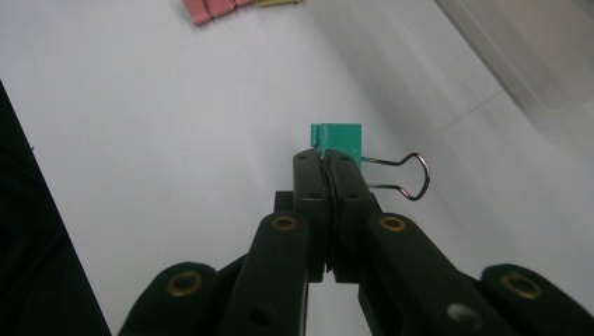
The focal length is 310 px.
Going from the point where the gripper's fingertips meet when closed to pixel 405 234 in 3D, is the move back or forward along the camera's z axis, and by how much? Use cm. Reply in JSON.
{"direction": "back", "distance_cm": 4.4}

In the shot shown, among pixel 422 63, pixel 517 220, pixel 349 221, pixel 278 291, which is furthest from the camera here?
pixel 422 63

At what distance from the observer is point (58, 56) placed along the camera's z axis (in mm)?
196

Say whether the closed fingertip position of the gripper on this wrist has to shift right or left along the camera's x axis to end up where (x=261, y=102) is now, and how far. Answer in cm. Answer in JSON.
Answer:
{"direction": "left", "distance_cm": 2.9}

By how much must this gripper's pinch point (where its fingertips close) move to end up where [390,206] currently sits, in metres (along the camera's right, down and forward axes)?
(0.042, 0.012, 0.051)

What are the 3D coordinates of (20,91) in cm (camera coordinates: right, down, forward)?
(-17.5, -4.9, 19.2)

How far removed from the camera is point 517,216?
15.7cm

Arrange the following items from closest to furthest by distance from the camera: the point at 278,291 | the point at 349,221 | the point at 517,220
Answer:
1. the point at 278,291
2. the point at 349,221
3. the point at 517,220

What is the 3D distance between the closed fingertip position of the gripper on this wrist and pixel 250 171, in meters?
0.071

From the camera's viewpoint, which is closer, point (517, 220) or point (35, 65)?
point (517, 220)

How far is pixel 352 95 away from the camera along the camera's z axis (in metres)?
0.177

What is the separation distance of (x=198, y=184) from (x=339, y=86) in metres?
0.100

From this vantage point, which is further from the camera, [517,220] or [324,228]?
[517,220]

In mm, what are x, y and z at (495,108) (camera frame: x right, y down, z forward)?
(112, -34, 169)

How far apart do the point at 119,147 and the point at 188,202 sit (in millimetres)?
56

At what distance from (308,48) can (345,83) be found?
0.105 ft

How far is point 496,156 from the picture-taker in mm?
164

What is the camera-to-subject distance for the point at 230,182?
17.3 cm

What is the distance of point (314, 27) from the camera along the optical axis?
0.187 metres

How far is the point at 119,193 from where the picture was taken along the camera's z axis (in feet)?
0.577

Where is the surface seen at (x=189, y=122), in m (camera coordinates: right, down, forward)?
(-0.063, -0.028, 0.181)

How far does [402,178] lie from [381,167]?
1.3 cm

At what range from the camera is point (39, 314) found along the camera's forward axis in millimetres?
229

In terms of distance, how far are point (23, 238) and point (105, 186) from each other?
14.3 cm

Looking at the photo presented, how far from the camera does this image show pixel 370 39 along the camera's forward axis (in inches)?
7.21

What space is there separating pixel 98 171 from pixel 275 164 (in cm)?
10.6
